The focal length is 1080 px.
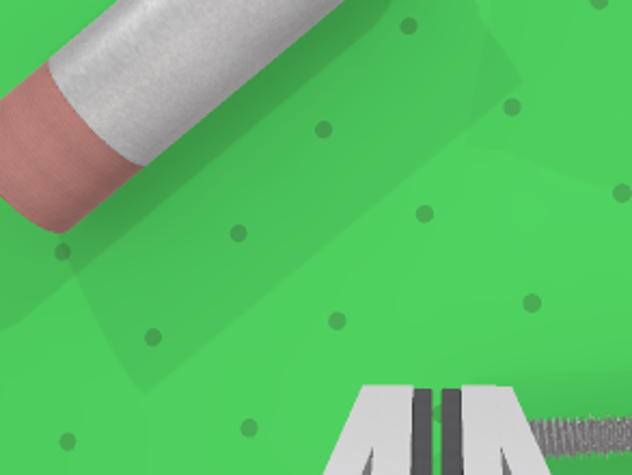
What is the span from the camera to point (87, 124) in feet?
0.505

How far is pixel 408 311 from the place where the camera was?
160 millimetres

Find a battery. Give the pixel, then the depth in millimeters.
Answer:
[193, 31], 151 millimeters

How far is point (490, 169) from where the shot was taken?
15.8cm

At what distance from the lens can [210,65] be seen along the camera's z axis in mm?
153

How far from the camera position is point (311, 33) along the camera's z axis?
16.7cm

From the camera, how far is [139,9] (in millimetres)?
153

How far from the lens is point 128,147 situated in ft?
0.516

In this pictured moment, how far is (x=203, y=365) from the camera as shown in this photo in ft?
0.549
